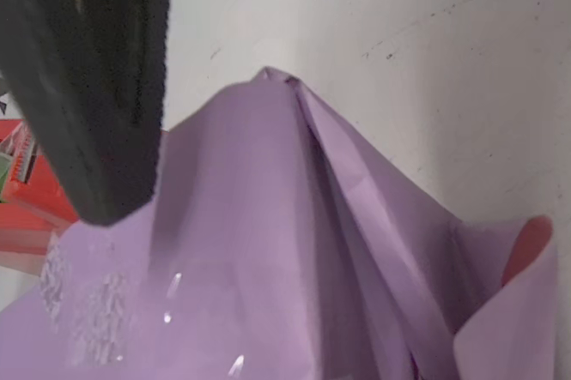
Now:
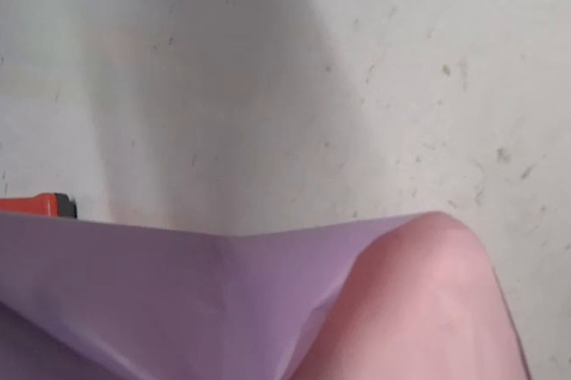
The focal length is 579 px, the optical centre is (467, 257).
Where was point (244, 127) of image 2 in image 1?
[458, 161]
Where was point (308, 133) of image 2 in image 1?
[537, 189]
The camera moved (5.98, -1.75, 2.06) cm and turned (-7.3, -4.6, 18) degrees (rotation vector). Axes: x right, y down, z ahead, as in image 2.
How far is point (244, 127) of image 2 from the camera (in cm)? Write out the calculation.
In image 1: (458, 161)
Lens distortion: small, but non-square pixels can throw off triangulation
Depth by eye: about 15.5 cm
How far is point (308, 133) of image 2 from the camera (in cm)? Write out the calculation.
In image 1: (537, 189)
Lens distortion: small, but non-square pixels can throw off triangulation
Depth by eye: about 13.5 cm
